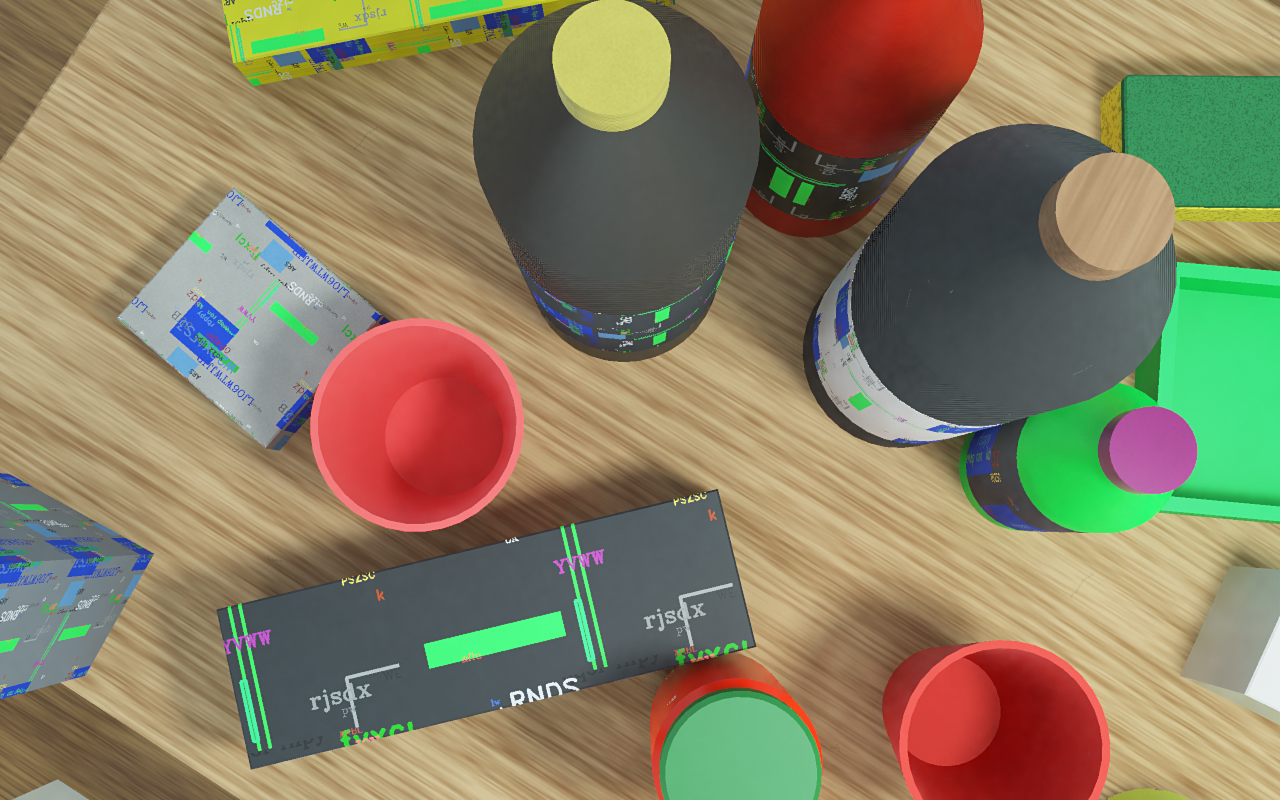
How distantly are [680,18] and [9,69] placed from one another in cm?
128.3

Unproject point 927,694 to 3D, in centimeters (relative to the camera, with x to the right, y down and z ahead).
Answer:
(12.9, 13.2, 66.2)

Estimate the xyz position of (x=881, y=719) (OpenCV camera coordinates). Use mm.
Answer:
(109, 144, 665)

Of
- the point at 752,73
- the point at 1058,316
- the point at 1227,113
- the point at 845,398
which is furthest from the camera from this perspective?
the point at 1227,113

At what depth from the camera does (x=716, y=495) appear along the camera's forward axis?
606mm

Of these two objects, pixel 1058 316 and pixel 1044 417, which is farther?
pixel 1044 417

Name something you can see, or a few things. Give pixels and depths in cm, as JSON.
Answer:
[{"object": "box", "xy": [250, 319], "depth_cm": 65.2}, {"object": "bottle", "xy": [1080, 465], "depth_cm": 52.8}]

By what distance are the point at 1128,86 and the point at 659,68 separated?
0.355m

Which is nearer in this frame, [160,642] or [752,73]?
[752,73]

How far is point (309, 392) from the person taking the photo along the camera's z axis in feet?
2.131

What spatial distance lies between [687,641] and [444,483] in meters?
0.142

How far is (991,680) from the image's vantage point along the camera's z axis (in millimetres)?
663

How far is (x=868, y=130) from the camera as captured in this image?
497 millimetres

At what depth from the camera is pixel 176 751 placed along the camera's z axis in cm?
66.4

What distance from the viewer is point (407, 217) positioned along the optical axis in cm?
68.4

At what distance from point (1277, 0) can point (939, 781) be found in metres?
1.191

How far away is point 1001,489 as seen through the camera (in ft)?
1.983

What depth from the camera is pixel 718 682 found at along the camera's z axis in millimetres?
547
